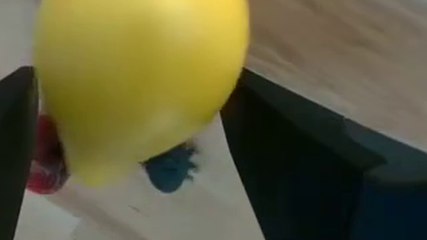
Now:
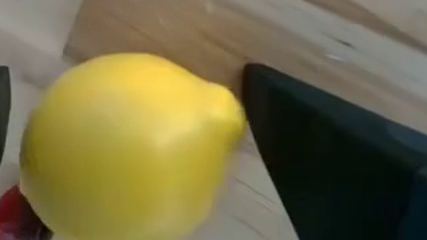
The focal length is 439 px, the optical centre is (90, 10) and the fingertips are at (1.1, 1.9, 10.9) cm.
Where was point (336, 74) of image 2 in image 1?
[388, 6]
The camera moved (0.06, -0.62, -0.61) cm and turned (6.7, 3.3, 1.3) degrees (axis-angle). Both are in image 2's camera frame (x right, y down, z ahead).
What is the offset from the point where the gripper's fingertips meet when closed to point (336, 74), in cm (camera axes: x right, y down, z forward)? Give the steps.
Match in image 1: (388, 6)
Lens distortion: small
With the camera's turn undone = (388, 6) rotated by (-6.7, -3.3, -1.3) degrees = (354, 50)
Disparity in y = 50 − 74 = -24 px
Pixels from centre = 50 − 10 = 40 px
Depth = (focal length × move down − pixels from centre × move ahead) ÷ disparity = (439 × (-0.62) − 40 × (-0.61)) ÷ (-24) = (-272.18 − (-24.4)) ÷ (-24) = -247.78 ÷ (-24) = 10.3 cm
Right of the camera = (x − centre x) × depth ÷ focal length = (336 − 90) × 10.3 ÷ 439 = 5.8 cm
Down from the camera = (y − centre y) × depth ÷ focal length = (74 − 10) × 10.3 ÷ 439 = 1.5 cm
Offset = (right, down, depth) − fingertips = (5.8, 1.5, 10.3) − (1.1, 1.9, 10.9) = (4.7, -0.4, -0.6) cm
Between the fingers? maybe
